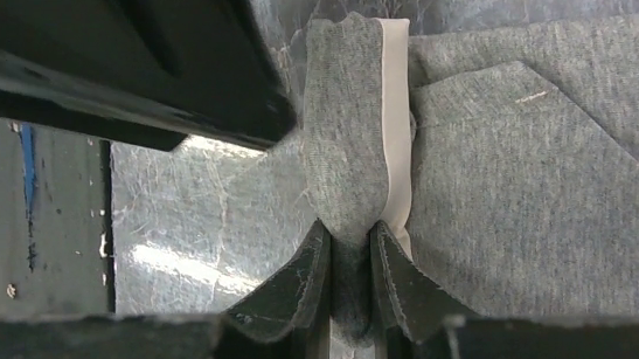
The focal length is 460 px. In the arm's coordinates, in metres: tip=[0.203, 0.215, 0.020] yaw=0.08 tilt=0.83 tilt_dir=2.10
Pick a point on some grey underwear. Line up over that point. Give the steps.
Grey underwear: at (536, 186)
Where the gripper would land: (366, 230)
Gap right in the image ≈ 0.055 m
Gap up in the image ≈ 0.020 m
Image right, in the arm's axes = (cos(yaw), sin(yaw)) = (cos(0.08), sin(0.08)) = (0.997, 0.080)
Image up, in the arm's axes = (-sin(yaw), cos(yaw)) = (-0.080, 0.997)
Move = gap right * image right + gap up * image up = 0.055 * (0.997, 0.080) + 0.020 * (-0.080, 0.997) = (0.053, 0.024) m
Goal = tip + move = (0.203, 0.215) + (0.053, 0.024) = (0.256, 0.239) m
Distance to move = sqrt(0.053^2 + 0.024^2) = 0.058 m
Already lined up (within 0.02 m)? 0.058 >= 0.02, so no
